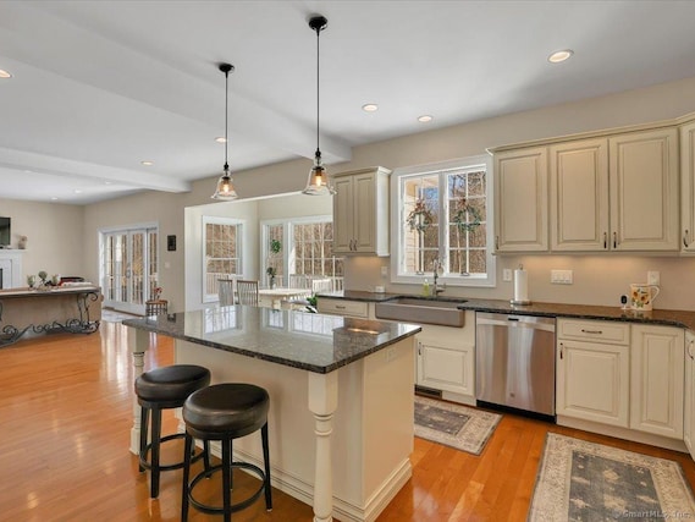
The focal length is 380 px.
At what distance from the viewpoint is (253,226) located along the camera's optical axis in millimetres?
8775

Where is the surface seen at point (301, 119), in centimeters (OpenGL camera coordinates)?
(-48, 146, -385)

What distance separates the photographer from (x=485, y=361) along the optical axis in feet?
10.8

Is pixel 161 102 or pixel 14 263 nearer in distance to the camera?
pixel 161 102

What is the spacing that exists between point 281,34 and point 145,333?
2182 millimetres

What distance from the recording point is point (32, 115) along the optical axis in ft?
11.8

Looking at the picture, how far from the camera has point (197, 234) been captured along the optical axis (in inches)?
293

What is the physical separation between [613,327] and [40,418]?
15.0 ft

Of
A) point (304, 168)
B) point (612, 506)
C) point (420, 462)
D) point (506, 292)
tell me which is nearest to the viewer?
point (612, 506)

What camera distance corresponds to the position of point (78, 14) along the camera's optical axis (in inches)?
81.9

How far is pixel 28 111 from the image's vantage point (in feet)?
11.6

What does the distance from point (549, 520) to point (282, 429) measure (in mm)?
1469

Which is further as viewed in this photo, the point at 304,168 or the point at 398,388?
the point at 304,168

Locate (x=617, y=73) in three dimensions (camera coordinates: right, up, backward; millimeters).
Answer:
(2038, 1416, -2939)

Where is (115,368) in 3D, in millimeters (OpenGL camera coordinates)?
(-2832, -1310, -4450)

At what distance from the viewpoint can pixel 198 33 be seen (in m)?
2.32

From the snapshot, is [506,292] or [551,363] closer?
[551,363]

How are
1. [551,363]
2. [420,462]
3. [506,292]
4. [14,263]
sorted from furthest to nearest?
[14,263]
[506,292]
[551,363]
[420,462]

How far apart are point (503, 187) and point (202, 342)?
294cm

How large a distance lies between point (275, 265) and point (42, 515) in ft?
22.3

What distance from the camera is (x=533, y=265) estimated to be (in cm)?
365

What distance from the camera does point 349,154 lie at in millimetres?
4713

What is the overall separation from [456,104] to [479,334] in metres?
2.08
